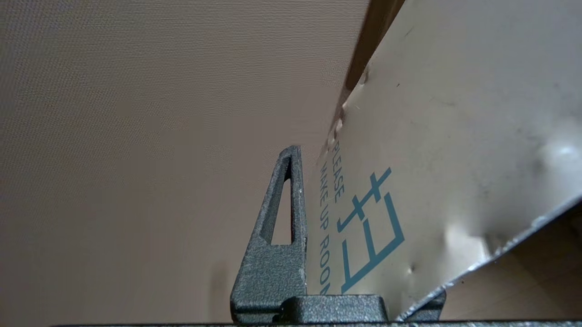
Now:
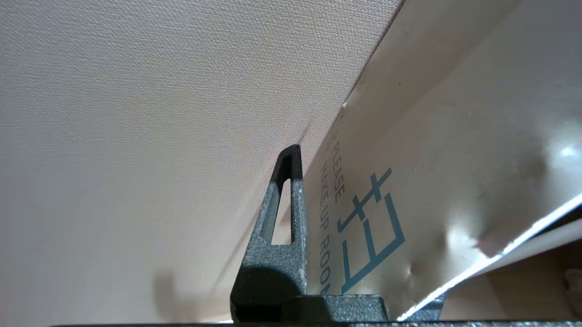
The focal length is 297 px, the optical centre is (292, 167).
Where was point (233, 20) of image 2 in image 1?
[273, 18]
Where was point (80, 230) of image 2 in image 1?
[159, 219]
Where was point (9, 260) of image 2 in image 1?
[103, 259]
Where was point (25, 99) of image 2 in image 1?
[142, 98]
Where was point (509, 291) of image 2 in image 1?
[528, 250]
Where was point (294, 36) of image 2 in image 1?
[311, 23]
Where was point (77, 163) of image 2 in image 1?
[167, 149]
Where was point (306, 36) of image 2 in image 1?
[318, 22]
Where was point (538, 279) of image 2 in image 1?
[552, 234]
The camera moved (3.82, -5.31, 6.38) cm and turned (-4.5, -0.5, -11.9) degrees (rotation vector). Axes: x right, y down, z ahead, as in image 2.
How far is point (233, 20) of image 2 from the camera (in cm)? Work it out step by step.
Match in image 1: (273, 18)
Lens distortion: small
Without the rotation = (273, 18) rotated by (4.5, 0.5, 11.9) degrees = (310, -13)
Parallax in x = 310 − 233 = 77 px
Pixels from centre = 310 − 292 = 18 px
Depth = (focal length × move right − pixels from centre × move ahead) / parallax = (297 × 3.82 − 18 × 6.38) / 77 = (1134.54 − 114.84) / 77 = 1019.7 / 77 = 13.2 cm
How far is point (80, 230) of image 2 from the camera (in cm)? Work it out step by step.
Match in image 1: (159, 219)
Lens distortion: small
Without the rotation = (159, 219) rotated by (4.5, 0.5, 11.9) degrees = (158, 167)
Parallax in x = 158 − 80 = 78 px
Pixels from centre = 158 − 292 = -134 px
Depth = (focal length × move right − pixels from centre × move ahead) / parallax = (297 × 3.82 − (-134) × 6.38) / 78 = (1134.54 − (-854.92)) / 78 = 1989.46 / 78 = 25.5 cm
